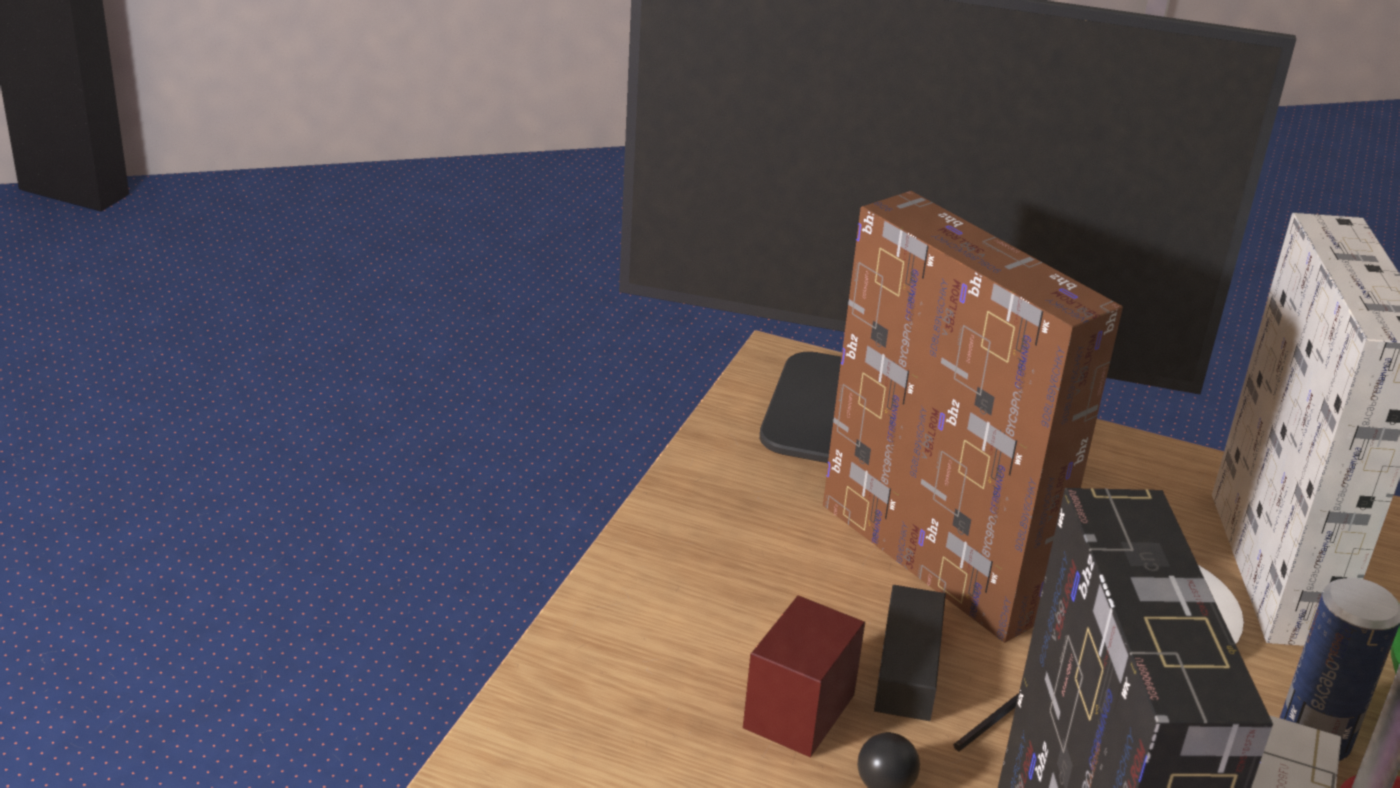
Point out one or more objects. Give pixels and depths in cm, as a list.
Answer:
- ball (888, 762): 111.7 cm
- monitor (955, 124): 136.1 cm

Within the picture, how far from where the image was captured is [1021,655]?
1.272 metres

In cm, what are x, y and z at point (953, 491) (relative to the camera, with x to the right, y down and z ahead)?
(19.4, 7.5, 127.6)

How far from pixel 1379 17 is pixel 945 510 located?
3048 millimetres

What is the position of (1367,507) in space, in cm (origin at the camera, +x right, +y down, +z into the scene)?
(49.2, 8.4, 122.8)

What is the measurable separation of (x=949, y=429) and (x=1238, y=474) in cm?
30.0

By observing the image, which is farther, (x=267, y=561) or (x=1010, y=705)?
(x=267, y=561)

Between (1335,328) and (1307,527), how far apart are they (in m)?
0.151

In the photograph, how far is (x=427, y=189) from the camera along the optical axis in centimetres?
326.2

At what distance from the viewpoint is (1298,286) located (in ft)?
4.227

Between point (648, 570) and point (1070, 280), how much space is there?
404 millimetres

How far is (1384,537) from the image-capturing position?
4.689 ft

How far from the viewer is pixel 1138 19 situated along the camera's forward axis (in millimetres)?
1281

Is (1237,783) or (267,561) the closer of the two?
(1237,783)

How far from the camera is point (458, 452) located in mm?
2529

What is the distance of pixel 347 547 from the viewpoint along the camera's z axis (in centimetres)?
232.3

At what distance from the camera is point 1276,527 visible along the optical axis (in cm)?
129.8

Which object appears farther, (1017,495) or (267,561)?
(267,561)
